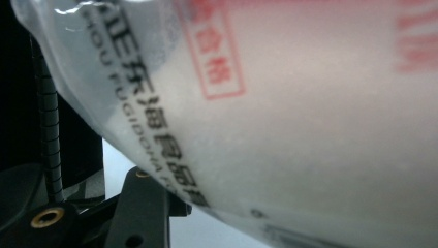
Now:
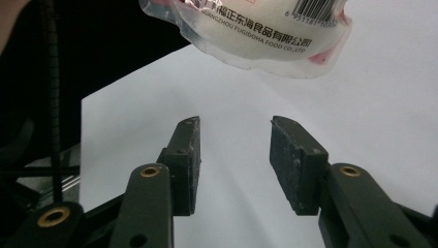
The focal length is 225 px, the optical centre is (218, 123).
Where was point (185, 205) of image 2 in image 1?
on the gripper
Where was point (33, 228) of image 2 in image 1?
on the gripper
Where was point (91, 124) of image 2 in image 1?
[115, 167]
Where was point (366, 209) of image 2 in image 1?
on the gripper
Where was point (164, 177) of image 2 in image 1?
on the gripper
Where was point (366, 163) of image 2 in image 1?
out of view
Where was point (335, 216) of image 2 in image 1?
on the gripper
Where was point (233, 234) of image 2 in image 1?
out of view
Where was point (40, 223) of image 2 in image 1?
on the gripper
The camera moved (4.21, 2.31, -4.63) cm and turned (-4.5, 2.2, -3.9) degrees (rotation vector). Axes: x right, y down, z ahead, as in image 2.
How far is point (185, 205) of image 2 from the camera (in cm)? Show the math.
Match in image 1: it moves with the camera, so can't triangulate
Depth by eye: about 7.7 cm
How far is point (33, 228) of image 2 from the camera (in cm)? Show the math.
Match in image 1: it moves with the camera, so can't triangulate
Depth by eye: about 5.3 cm
